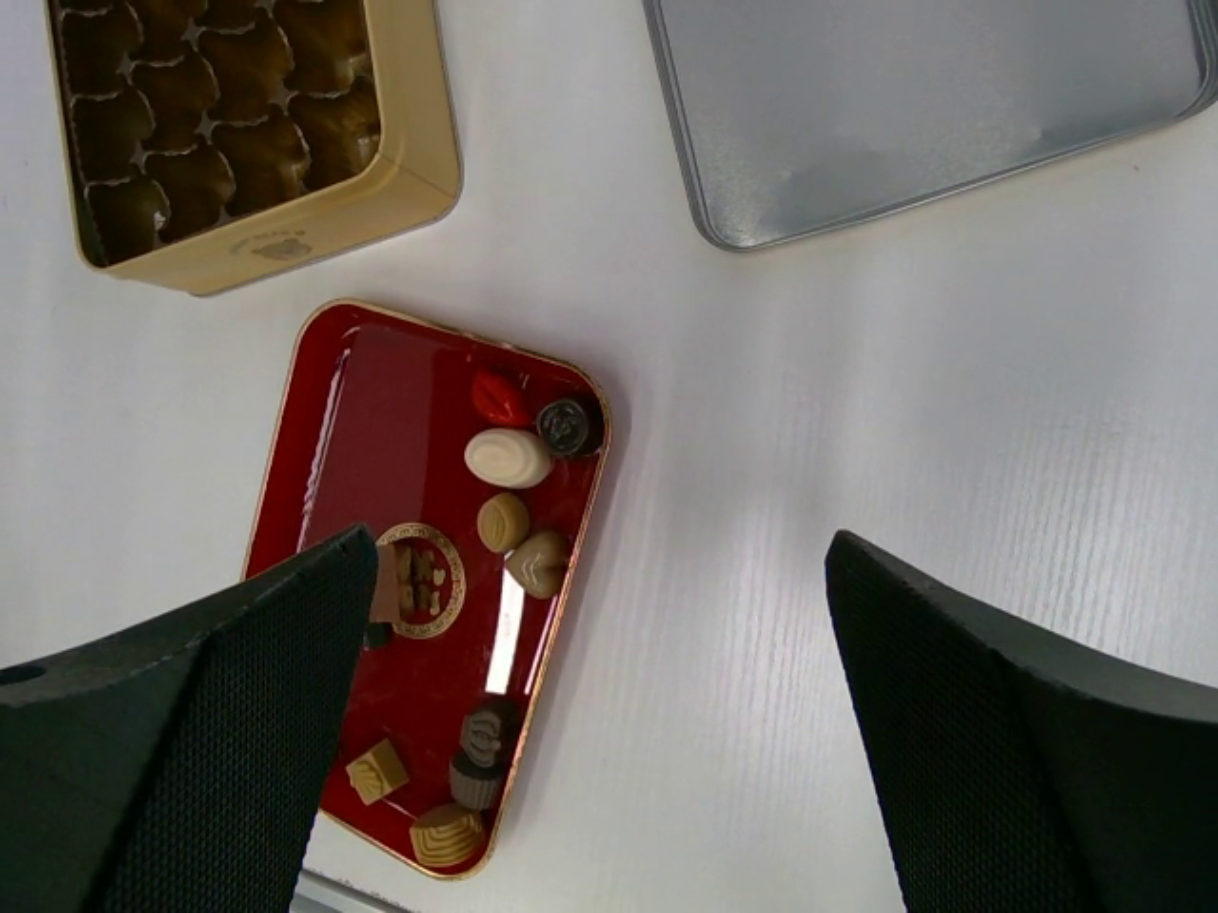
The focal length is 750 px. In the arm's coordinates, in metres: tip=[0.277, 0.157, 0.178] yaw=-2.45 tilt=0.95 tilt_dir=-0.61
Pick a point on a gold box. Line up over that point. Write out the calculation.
Gold box: pixel (408, 185)
Spot straight below the gripper: (749, 510)
Error right in the picture ≈ -0.136 m
Error up in the picture ≈ 0.137 m
Picture right, in the arm's axes = (cos(yaw), sin(yaw)) = (cos(-2.45), sin(-2.45)) = (-0.770, -0.638)
Picture up, in the arm's axes = (-sin(yaw), cos(yaw)) = (0.638, -0.770)
Move = error right × picture right + error up × picture up = -0.136 × (-0.770, -0.638) + 0.137 × (0.638, -0.770) = (0.192, -0.019) m
Goal = tip + move = (0.277, 0.157) + (0.192, -0.019) = (0.469, 0.138) m
Distance to move = √(0.192² + (-0.019)²) = 0.193 m
Lined up to begin with (within 0.02 m)? 0.193 ≥ 0.02, so no
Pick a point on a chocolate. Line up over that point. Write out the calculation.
Chocolate: pixel (568, 423)
Spot straight below the gripper: (749, 510)
Error right in the picture ≈ -0.072 m
Error up in the picture ≈ 0.037 m
Picture right, in the arm's axes = (cos(yaw), sin(yaw)) = (cos(-2.45), sin(-2.45)) = (-0.770, -0.638)
Picture up, in the arm's axes = (-sin(yaw), cos(yaw)) = (0.638, -0.770)
Move = error right × picture right + error up × picture up = -0.072 × (-0.770, -0.638) + 0.037 × (0.638, -0.770) = (0.079, 0.017) m
Goal = tip + move = (0.277, 0.157) + (0.079, 0.017) = (0.356, 0.174) m
Distance to move = √(0.079² + 0.017²) = 0.081 m
Lined up to begin with (within 0.02 m)? 0.081 ≥ 0.02, so no
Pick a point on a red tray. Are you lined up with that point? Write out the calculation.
Red tray: pixel (377, 419)
Spot straight below the gripper: (749, 510)
Error right in the picture ≈ -0.179 m
Error up in the picture ≈ 0.041 m
Picture right, in the arm's axes = (cos(yaw), sin(yaw)) = (cos(-2.45), sin(-2.45)) = (-0.770, -0.638)
Picture up, in the arm's axes = (-sin(yaw), cos(yaw)) = (0.638, -0.770)
Move = error right × picture right + error up × picture up = -0.179 × (-0.770, -0.638) + 0.041 × (0.638, -0.770) = (0.164, 0.083) m
Goal = tip + move = (0.277, 0.157) + (0.164, 0.083) = (0.441, 0.240) m
Distance to move = √(0.164² + 0.083²) = 0.184 m
Lined up (within 0.02 m)? 0.184 ≥ 0.02, so no
